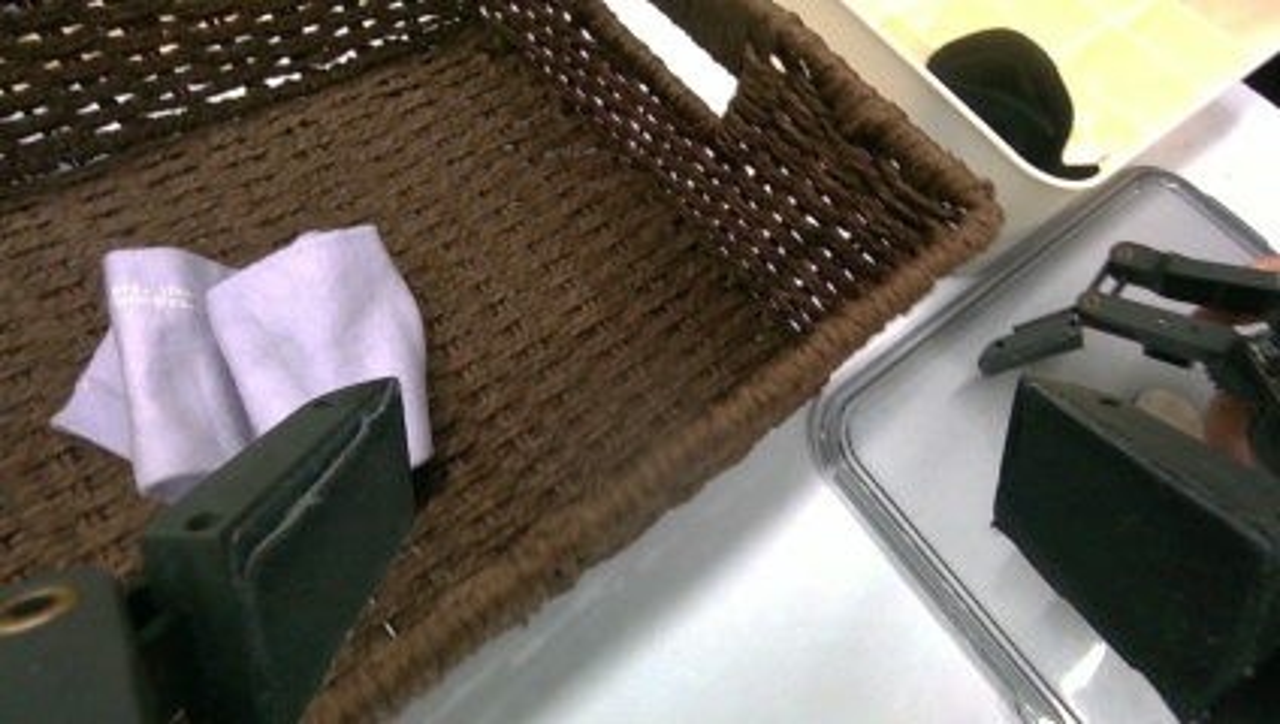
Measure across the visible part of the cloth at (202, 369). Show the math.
Actual size ≈ 11.7 cm
Endpoints: (78, 382), (424, 347)
Size in the image = √((424 - 78)² + (382 - 347)²) = 348 px
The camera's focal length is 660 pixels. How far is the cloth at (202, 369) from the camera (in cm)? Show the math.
Distance from the camera = focal length × actual size / size in the image = 660 × 11.7 / 348 = 22.2 cm
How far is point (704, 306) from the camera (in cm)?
27.9
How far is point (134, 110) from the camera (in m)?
0.266
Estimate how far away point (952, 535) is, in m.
0.259
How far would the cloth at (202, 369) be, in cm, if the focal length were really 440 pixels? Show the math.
Distance from the camera = focal length × actual size / size in the image = 440 × 11.7 / 348 = 14.8 cm
